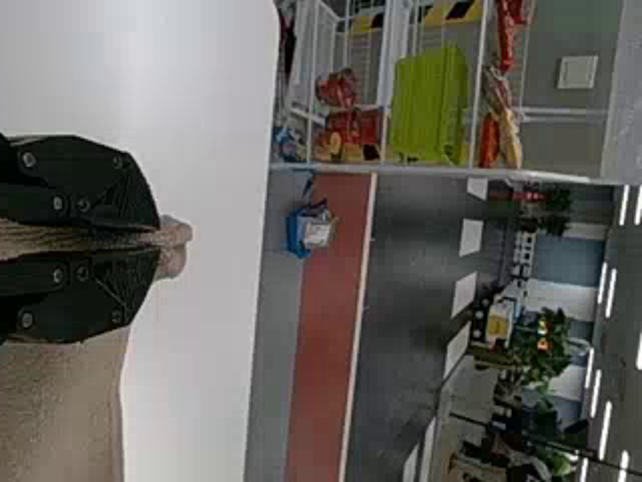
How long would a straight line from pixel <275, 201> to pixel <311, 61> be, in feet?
It comes to 2.1ft.
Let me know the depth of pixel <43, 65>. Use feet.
Around 1.1ft.
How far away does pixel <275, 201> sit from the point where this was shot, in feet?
That's 6.7ft.
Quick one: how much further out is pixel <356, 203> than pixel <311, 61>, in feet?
Depth difference is 3.2ft.
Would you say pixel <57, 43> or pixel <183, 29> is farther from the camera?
The more distant is pixel <183, 29>.
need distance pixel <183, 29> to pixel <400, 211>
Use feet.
11.3ft
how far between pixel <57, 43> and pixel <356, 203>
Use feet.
About 8.6ft, straight-line.
